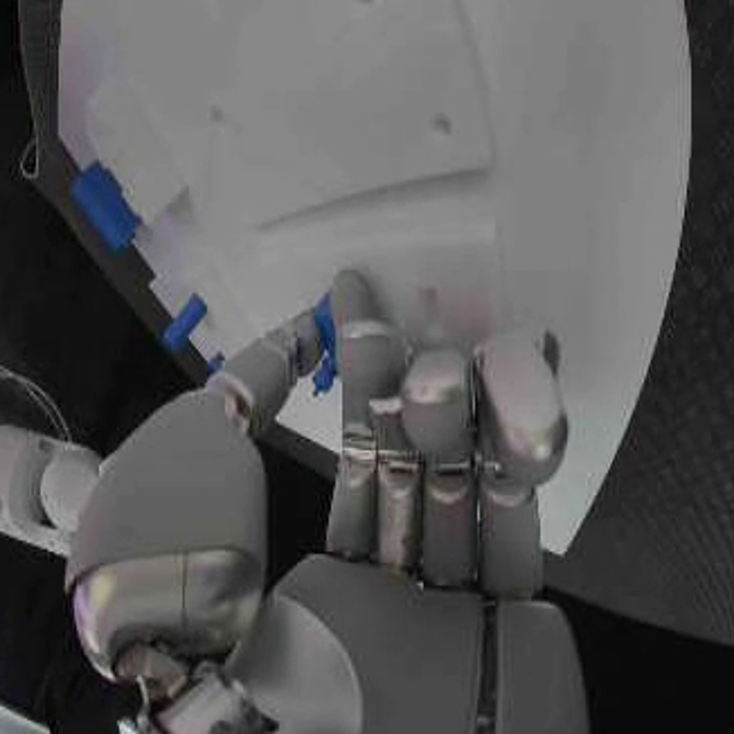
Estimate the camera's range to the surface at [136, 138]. 11 centimetres.
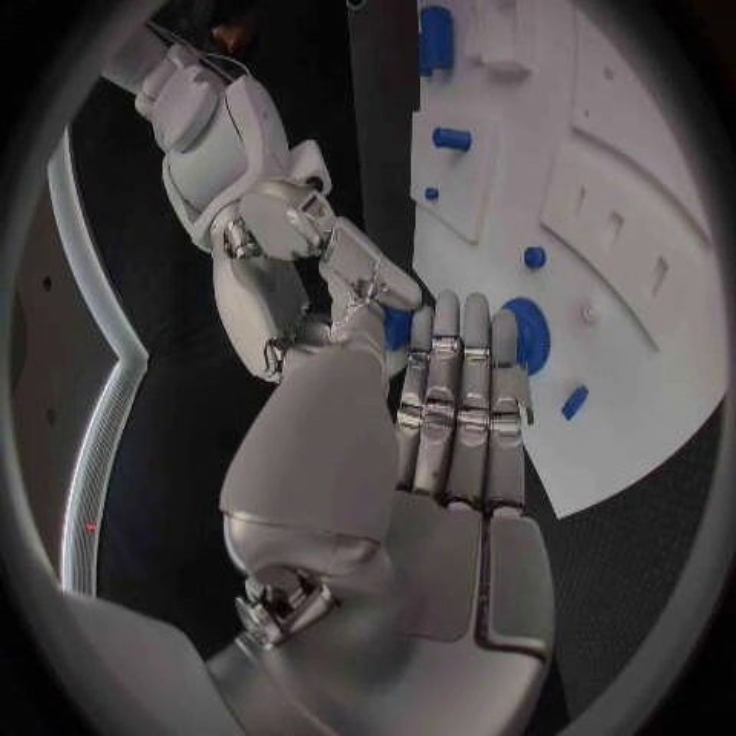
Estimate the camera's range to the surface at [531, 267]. 13 centimetres.
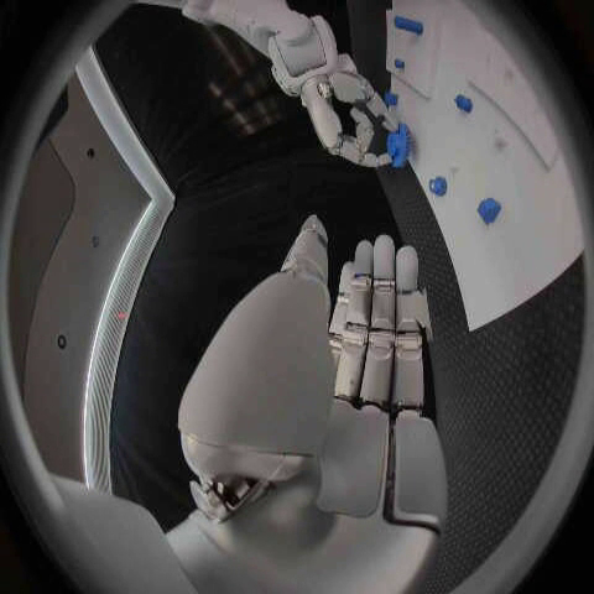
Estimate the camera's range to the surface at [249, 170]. 125 centimetres.
